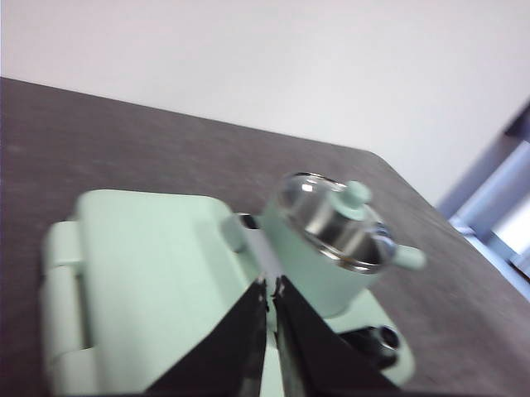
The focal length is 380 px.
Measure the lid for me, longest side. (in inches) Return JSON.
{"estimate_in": 5.9}

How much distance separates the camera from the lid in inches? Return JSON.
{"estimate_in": 16.4}

